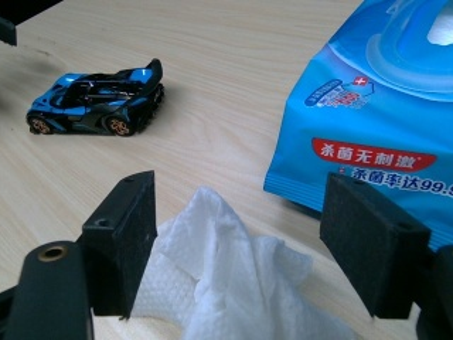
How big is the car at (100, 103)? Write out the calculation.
Actual size ≈ 13.0 cm
Edge pixels: (25, 116), (162, 94)
Size in pixels = √((162 − 25)² + (116 − 94)²) = 139 px
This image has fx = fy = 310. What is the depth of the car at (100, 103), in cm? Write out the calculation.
Depth = focal length × actual size / size in pixels = 310 × 13.0 / 139 = 29.0 cm
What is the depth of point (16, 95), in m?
0.369
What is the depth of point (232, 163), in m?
0.219
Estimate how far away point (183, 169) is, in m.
0.226
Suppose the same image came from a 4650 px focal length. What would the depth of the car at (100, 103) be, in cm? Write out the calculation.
Depth = focal length × actual size / size in pixels = 4650 × 13.0 / 139 = 434.9 cm
